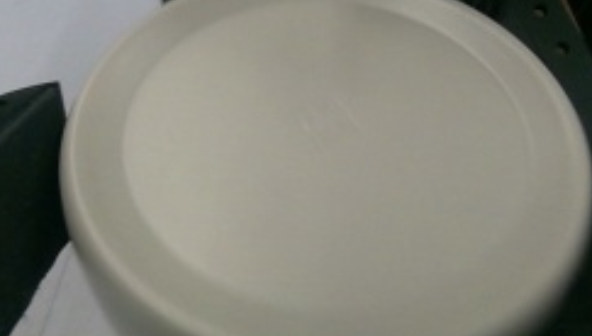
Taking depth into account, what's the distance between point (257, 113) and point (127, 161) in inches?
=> 0.9 inches
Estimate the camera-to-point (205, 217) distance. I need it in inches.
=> 3.0 inches
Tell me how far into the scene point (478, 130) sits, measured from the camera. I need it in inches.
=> 3.2 inches
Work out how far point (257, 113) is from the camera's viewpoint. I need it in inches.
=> 3.4 inches
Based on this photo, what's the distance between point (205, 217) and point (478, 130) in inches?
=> 1.7 inches
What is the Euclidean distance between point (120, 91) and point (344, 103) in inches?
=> 1.5 inches
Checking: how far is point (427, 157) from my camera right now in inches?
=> 3.2 inches
